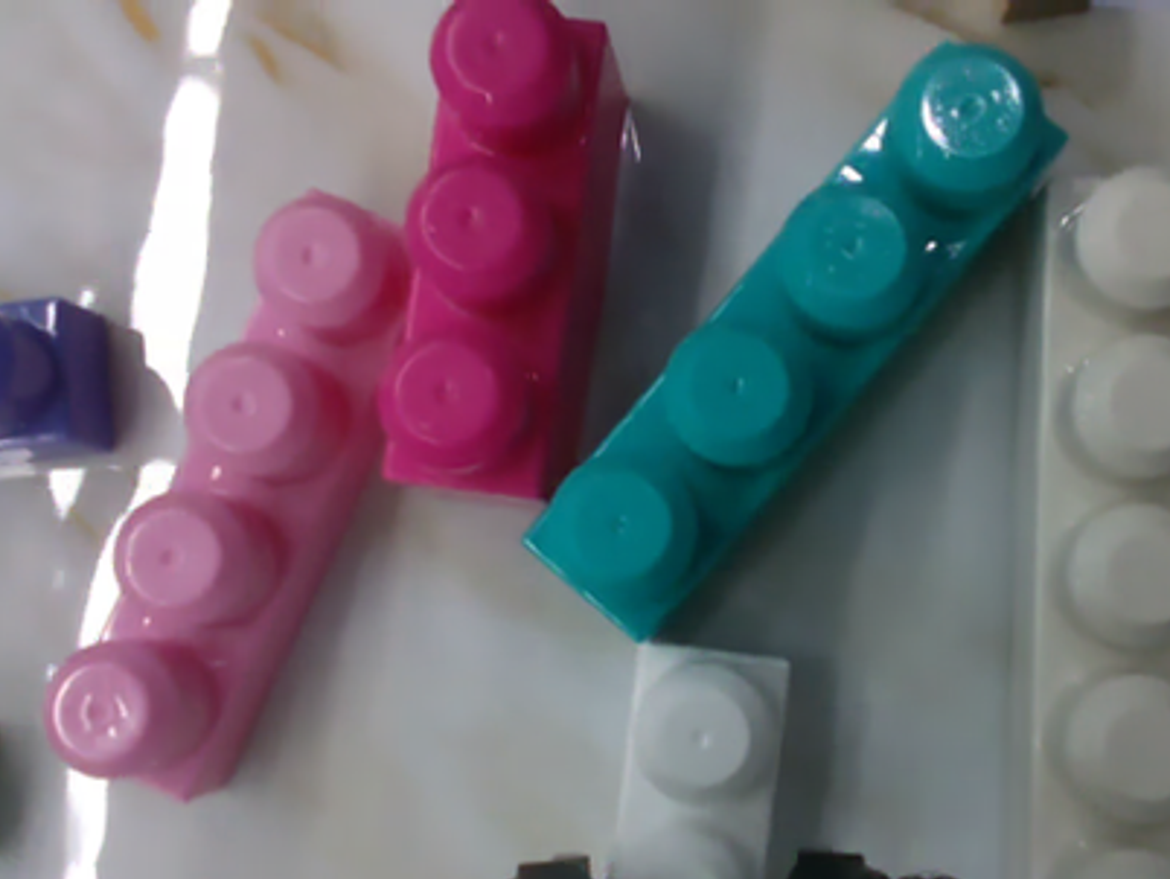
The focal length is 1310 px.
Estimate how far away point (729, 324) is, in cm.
24.6
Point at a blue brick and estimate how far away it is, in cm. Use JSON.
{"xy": [830, 304], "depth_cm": 23.3}
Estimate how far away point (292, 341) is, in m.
0.267
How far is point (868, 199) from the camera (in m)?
0.231
